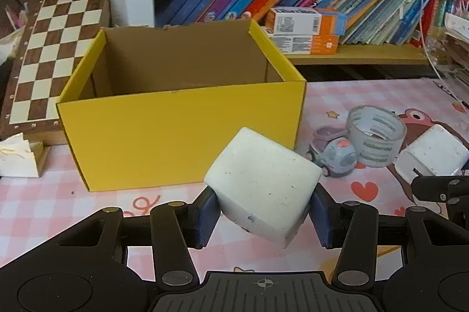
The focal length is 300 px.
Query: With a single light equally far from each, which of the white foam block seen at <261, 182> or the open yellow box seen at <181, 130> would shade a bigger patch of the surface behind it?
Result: the open yellow box
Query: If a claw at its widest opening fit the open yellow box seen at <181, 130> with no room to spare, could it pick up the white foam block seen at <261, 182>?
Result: yes
